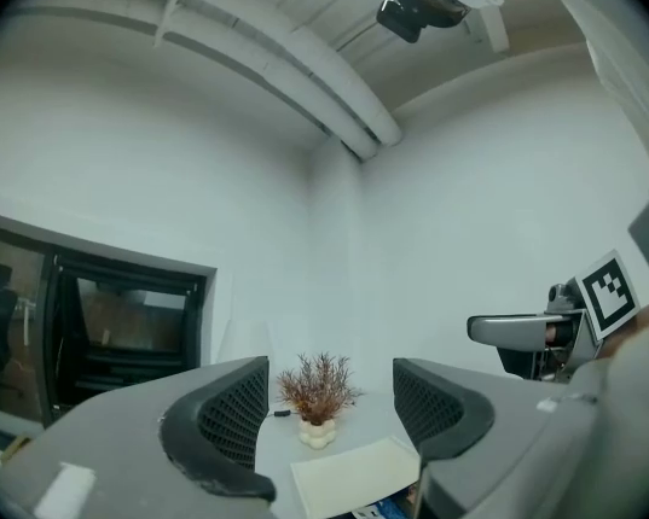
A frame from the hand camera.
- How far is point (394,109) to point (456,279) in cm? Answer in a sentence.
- Between point (394,109) and point (456,279), the distance is 123.2 cm.
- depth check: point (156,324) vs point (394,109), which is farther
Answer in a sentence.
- Seen from the camera, of point (156,324) and point (394,109) the further one is point (394,109).
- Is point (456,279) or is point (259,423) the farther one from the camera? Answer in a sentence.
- Of point (456,279) and point (259,423), the one farther from the camera is point (456,279).
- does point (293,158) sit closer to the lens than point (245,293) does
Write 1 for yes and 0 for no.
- 0
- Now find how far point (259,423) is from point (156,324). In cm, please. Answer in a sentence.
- Point (156,324) and point (259,423) are 119.4 cm apart.
